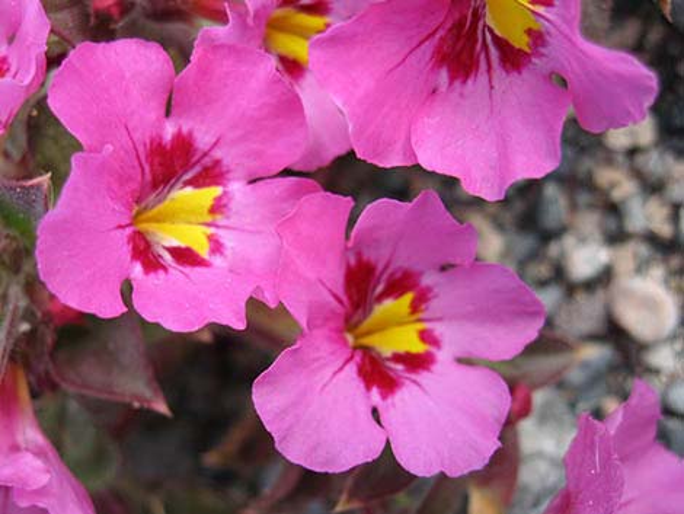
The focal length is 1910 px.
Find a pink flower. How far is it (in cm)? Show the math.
Location: (390, 338)
Opposite edges: (390, 201), (399, 460)
Size in pixels = sqrt((399 - 390)**2 + (460 - 201)**2) = 259 px
True size ~ 1.7 cm
Depth = focal length * true size / size in pixels = 1910 * 1.7 / 259 = 12.5 cm
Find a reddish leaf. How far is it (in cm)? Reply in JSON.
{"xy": [109, 364], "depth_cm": 13.4}
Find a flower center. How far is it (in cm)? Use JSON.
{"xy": [181, 219], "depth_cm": 12.6}
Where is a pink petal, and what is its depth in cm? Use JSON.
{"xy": [89, 236], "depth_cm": 11.5}
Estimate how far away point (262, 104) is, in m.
0.122
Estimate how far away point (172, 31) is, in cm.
13.4
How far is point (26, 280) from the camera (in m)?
0.130
